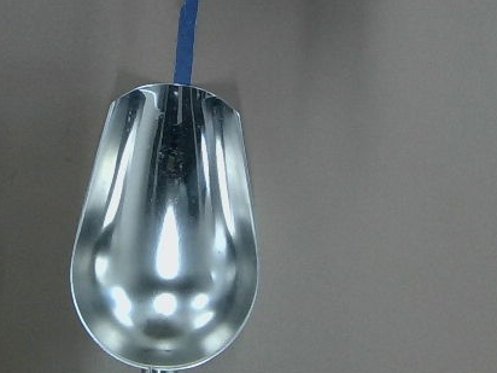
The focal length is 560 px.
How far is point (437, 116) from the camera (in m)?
0.32
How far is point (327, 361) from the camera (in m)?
0.33
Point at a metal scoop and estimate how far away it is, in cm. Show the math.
Pixel: (165, 254)
Opposite edges: (74, 251), (256, 251)
Apparent span = 256 − 74 = 182 px
True span ≈ 9.8 cm
Depth = focal length × true span ÷ apparent span = 560 × 9.8 ÷ 182 = 30.2 cm
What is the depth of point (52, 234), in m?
0.33
